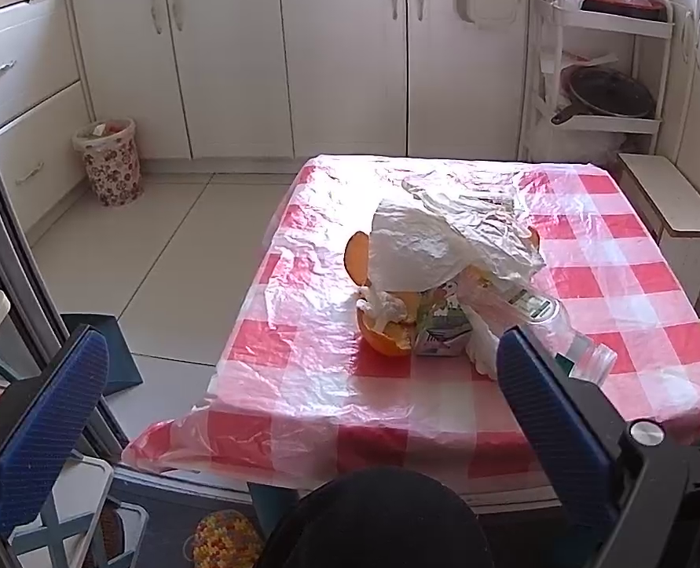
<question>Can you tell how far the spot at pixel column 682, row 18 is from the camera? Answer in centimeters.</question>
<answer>Somewhere near 89.5 centimeters.</answer>
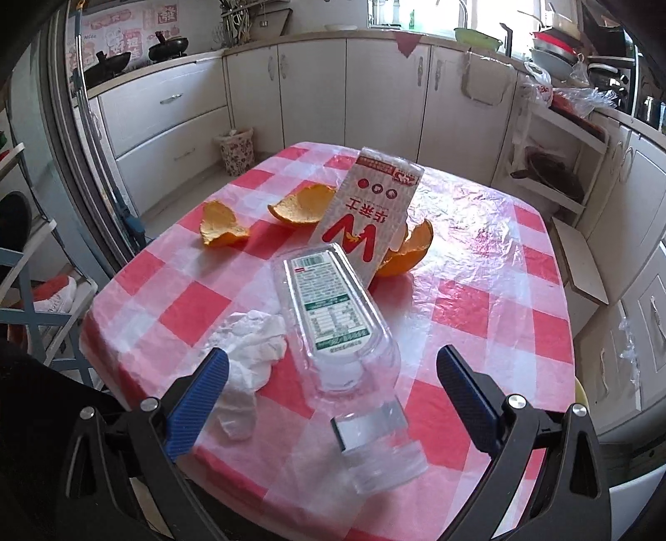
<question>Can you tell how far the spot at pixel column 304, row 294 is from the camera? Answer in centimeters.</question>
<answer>Somewhere near 15.1 centimeters.</answer>
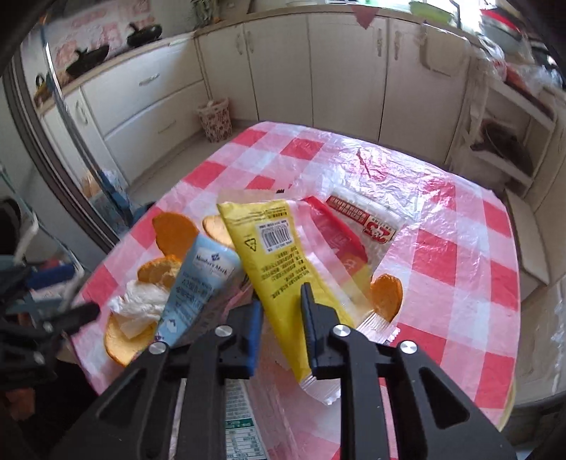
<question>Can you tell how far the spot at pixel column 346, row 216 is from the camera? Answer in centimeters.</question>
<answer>Somewhere near 15.7 centimeters.</answer>
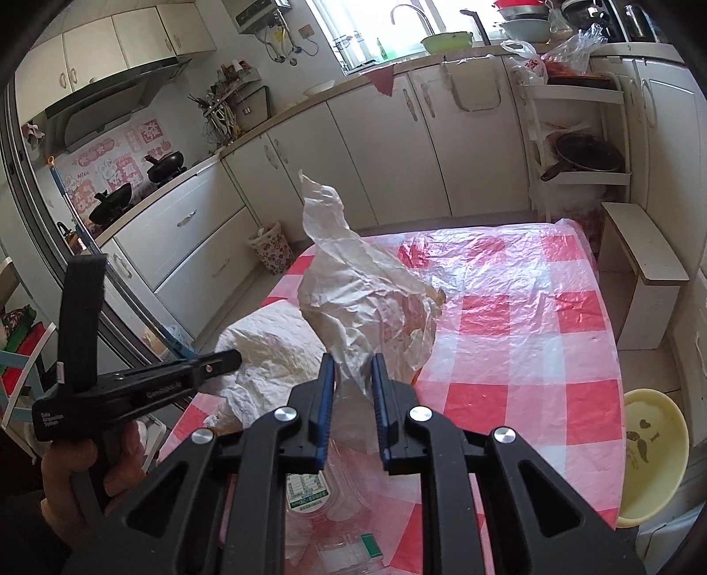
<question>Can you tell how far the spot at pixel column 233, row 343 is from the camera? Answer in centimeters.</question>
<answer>Somewhere near 21.4 centimeters.</answer>
